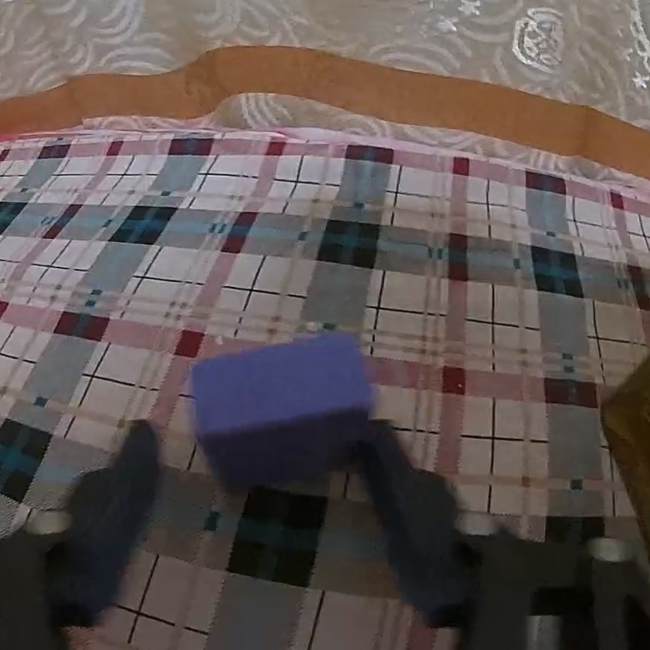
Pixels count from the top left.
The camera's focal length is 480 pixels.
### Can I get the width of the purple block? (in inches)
1.5

